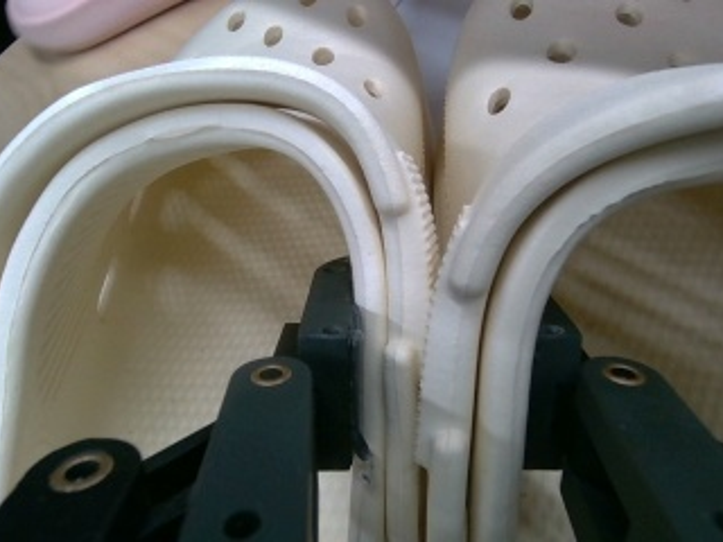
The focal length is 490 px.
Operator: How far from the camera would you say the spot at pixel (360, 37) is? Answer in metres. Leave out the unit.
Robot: 0.125
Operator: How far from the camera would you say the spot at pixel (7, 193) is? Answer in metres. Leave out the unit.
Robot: 0.103
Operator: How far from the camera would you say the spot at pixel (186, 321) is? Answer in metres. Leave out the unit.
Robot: 0.188
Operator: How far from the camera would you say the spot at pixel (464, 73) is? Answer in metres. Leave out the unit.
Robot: 0.132
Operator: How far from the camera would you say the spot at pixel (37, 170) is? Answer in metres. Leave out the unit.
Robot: 0.100
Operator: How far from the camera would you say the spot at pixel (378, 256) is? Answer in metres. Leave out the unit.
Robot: 0.089
